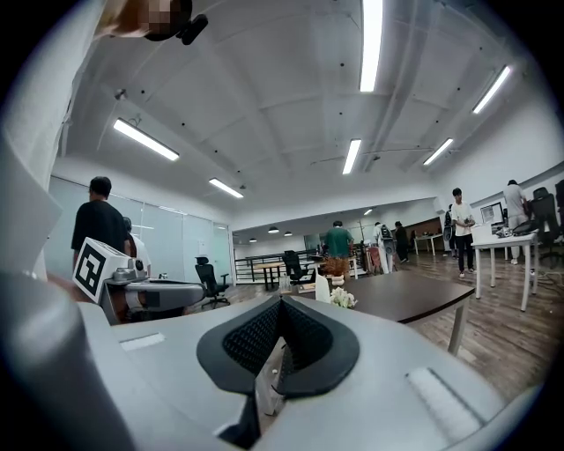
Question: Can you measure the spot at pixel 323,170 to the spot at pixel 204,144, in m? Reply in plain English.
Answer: The spot at pixel 323,170 and the spot at pixel 204,144 sit about 3.62 meters from each other.

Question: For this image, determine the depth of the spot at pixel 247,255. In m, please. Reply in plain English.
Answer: Seen from the camera, the spot at pixel 247,255 lies at a depth of 5.90 meters.

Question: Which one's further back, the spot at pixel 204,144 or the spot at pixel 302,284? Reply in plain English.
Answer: As for the spot at pixel 204,144 and the spot at pixel 302,284, the farther away is the spot at pixel 204,144.

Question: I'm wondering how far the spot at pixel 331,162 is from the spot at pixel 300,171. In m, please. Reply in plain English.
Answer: A string stretched from the spot at pixel 300,171 to the spot at pixel 331,162 would measure 1.05 meters.

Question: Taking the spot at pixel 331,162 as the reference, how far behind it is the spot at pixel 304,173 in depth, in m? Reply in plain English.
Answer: The spot at pixel 304,173 sits deeper in the scene than the spot at pixel 331,162, by 0.59 meters.

